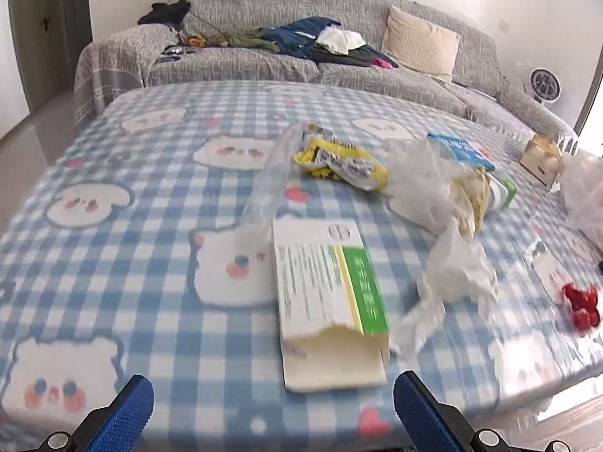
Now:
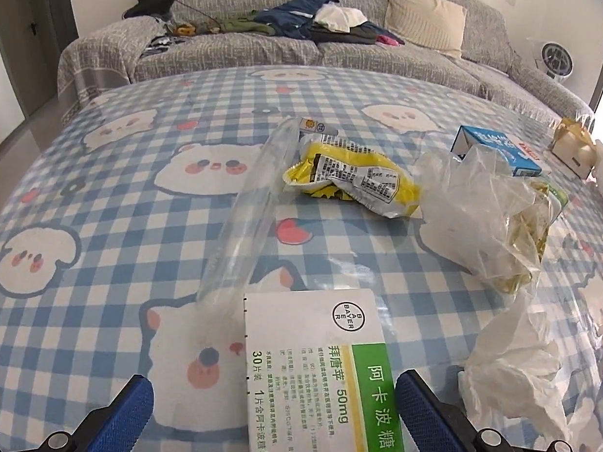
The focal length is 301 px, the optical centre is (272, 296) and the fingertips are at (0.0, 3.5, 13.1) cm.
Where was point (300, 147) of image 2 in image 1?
[303, 142]
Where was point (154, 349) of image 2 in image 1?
[200, 256]
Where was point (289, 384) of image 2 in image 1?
[302, 263]
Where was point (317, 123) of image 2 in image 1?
[316, 127]
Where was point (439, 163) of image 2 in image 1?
[401, 152]
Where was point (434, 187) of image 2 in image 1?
[398, 168]
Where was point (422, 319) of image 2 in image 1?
[389, 251]
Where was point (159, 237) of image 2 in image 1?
[201, 191]
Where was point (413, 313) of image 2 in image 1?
[383, 247]
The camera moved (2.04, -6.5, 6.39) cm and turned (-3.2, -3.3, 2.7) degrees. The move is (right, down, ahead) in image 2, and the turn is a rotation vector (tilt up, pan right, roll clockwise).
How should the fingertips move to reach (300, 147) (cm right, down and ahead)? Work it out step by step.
Same point in image 1: (303, 142)
Lens distortion: too large to triangulate
Depth by eye ≈ 22.2 cm
Right of the camera ≈ 2.3 cm
Down from the camera ≈ -12.1 cm
From the fingertips = (right, down, depth) − fingertips = (2.3, -12.1, 22.2) − (0.0, 3.5, 13.1) = (2.3, -15.6, 9.1) cm
Would the fingertips close on that exact spot? no
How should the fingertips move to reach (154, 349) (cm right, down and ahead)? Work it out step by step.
Same point in image 1: (200, 256)
Lens distortion: small
With the camera's turn undone = (200, 256) rotated by (3.2, 3.3, -2.7) degrees = (215, 242)
Disparity in y = 242 − 349 = -107 px
Pixels from centre = 242 − 296 = -54 px
Depth = (focal length × move down − pixels from centre × move ahead) ÷ disparity = (301 × (-6.5) − (-54) × 6.39) ÷ (-107) = (-1956.5 − (-345.06)) ÷ (-107) = -1611.44 ÷ (-107) = 15.1 cm
Right of the camera ≈ -6.3 cm
Down from the camera ≈ 2.9 cm
From the fingertips = (right, down, depth) − fingertips = (-6.3, 2.9, 15.1) − (0.0, 3.5, 13.1) = (-6.3, -0.6, 2.0) cm
Would the fingertips close on that exact spot? no
